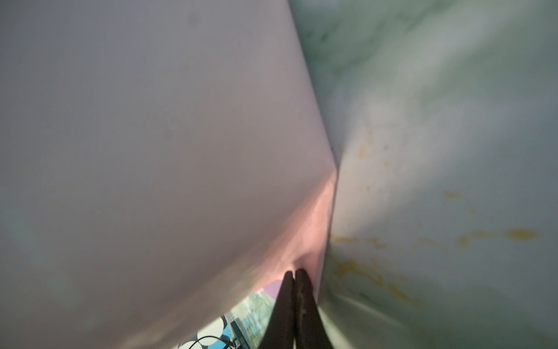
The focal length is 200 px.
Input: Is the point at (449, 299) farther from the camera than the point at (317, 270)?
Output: Nope.
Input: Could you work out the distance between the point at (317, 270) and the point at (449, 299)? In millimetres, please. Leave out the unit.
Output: 47
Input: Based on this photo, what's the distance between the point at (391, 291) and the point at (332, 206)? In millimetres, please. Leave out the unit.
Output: 28
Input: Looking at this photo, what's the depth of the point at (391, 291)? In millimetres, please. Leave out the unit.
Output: 56
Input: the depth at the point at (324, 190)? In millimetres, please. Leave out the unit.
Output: 66
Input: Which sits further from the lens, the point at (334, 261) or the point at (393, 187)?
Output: point at (334, 261)
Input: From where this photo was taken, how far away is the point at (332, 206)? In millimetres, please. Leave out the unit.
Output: 67
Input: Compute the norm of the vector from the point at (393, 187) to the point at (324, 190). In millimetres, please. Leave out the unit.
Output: 23
